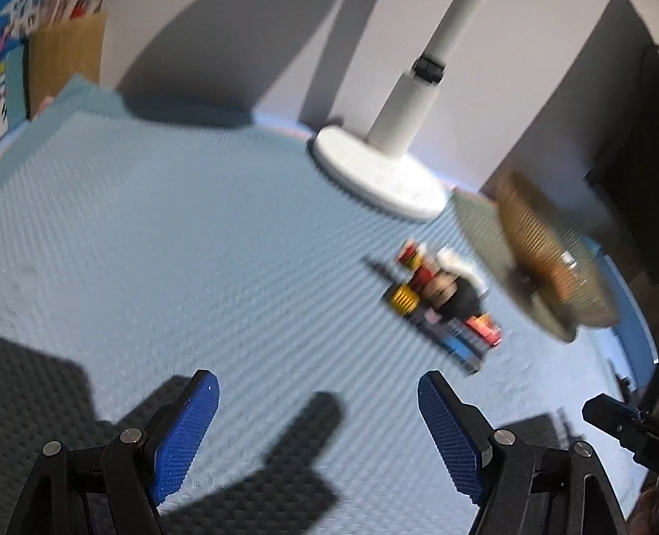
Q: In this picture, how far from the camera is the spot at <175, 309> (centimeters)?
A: 13.4 centimeters
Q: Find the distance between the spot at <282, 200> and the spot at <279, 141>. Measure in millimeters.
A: 95 millimeters
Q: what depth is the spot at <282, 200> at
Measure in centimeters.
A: 22.2 centimeters
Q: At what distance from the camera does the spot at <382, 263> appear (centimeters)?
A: 22.0 centimeters
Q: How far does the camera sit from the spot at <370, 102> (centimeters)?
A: 35.0 centimeters
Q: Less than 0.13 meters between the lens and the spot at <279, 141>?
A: no
